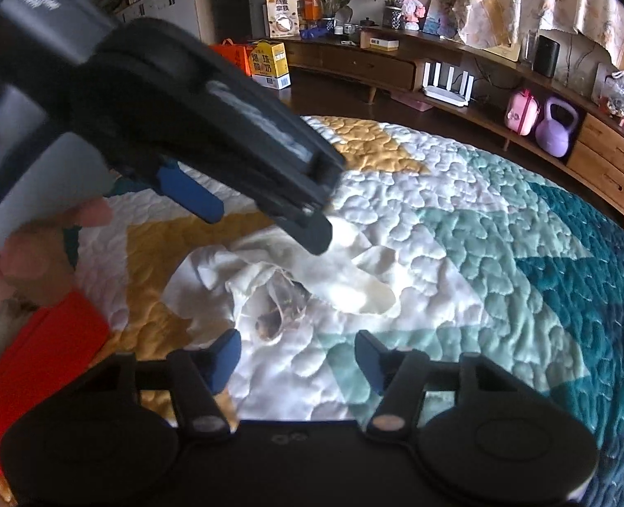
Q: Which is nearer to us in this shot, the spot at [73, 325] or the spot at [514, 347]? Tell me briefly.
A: the spot at [73, 325]
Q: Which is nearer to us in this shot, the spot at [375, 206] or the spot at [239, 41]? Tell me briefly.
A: the spot at [375, 206]
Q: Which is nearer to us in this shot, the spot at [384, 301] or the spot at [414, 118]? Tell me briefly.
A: the spot at [384, 301]
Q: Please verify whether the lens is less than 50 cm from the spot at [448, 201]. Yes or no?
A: yes
